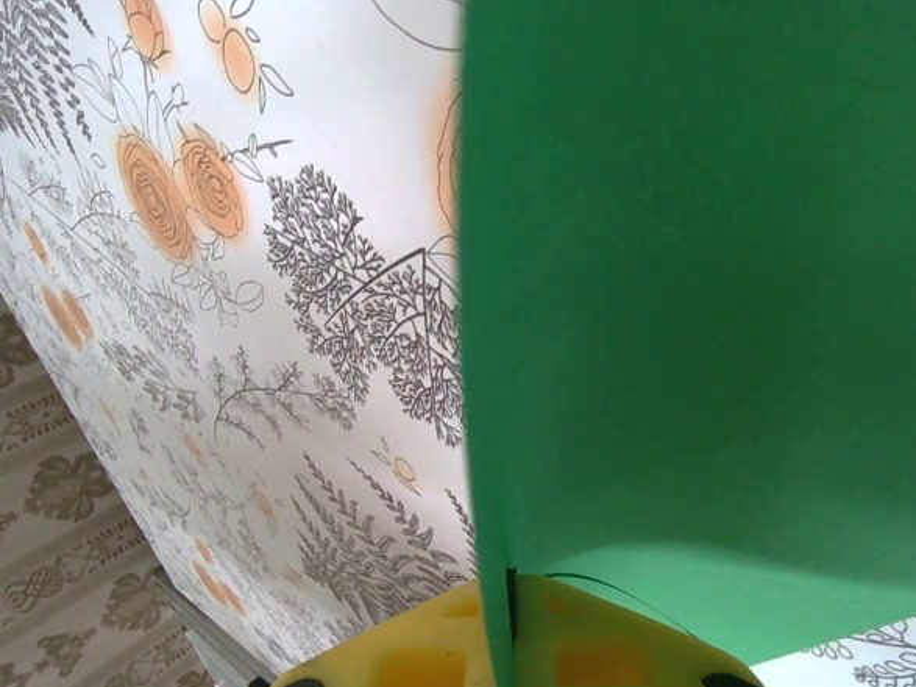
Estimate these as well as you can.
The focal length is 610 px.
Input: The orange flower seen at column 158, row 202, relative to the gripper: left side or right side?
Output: left
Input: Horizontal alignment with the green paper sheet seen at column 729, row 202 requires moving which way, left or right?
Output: right
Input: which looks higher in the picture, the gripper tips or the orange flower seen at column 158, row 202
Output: the orange flower seen at column 158, row 202
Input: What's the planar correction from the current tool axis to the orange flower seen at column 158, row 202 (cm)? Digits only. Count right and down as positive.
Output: -10.7, -4.1
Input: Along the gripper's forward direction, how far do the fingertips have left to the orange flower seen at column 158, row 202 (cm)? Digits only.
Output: 12.3
